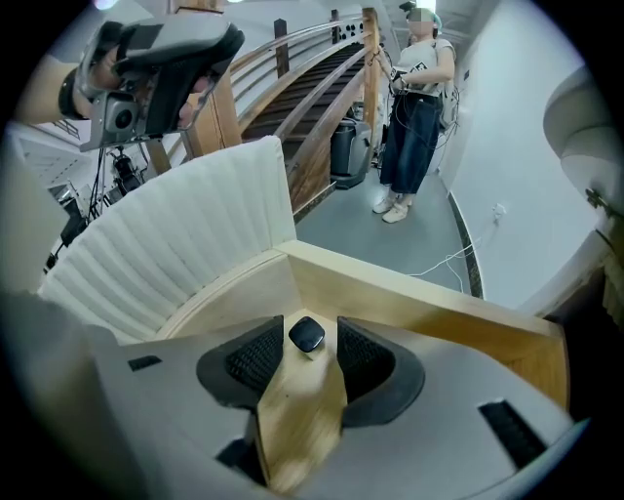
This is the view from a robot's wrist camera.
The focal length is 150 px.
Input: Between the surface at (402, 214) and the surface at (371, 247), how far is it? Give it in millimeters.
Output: 452 millimeters
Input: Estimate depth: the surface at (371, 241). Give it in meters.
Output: 0.99 meters
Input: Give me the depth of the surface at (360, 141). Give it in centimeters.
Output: 128 centimeters
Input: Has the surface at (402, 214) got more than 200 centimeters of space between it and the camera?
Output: no
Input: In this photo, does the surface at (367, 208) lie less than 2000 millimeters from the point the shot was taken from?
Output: yes
